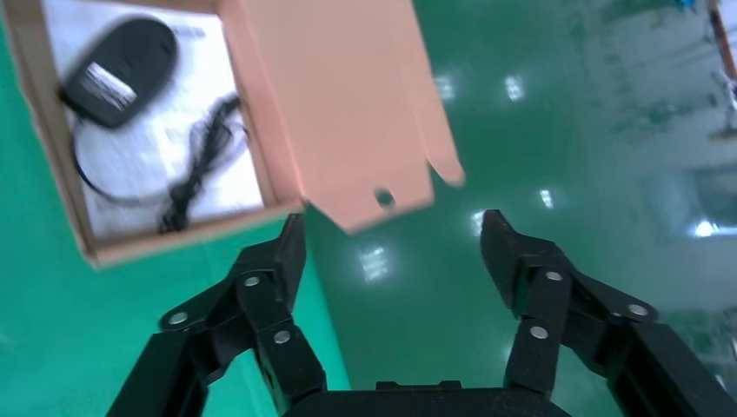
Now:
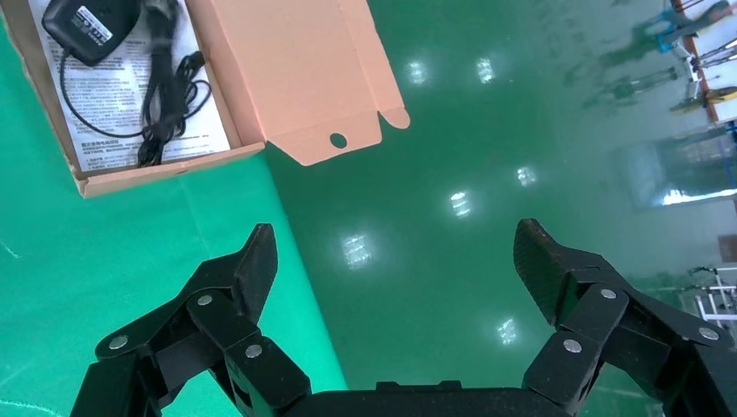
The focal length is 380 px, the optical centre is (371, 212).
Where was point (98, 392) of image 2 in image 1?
on the gripper
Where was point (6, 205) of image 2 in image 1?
[5, 284]
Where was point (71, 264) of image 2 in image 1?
[77, 351]
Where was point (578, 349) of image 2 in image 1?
on the gripper
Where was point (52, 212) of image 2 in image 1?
[58, 289]
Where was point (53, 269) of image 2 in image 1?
[55, 359]
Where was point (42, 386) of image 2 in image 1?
out of view
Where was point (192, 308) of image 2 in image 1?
on the gripper
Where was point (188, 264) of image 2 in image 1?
hidden
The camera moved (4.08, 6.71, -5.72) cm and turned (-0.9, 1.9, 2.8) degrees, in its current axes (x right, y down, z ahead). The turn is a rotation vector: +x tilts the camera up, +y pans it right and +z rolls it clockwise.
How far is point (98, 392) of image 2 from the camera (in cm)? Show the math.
Same point in image 1: it moves with the camera, so can't triangulate
Estimated depth ~ 7.4 cm
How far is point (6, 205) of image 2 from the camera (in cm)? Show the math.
Same point in image 1: (5, 284)
Lens distortion: small
Without the rotation = (5, 284) rotated by (0.9, -1.9, -2.8) degrees = (-15, 299)
Disparity in y = 299 - 205 = 94 px
Pixels from centre = 299 - 212 = 87 px
Depth = (focal length * move down - pixels from centre * move ahead) / disparity = (380 * 6.71 - 87 * (-5.72)) / 94 = (2549.8 - (-497.64)) / 94 = 3047.44 / 94 = 32.4 cm
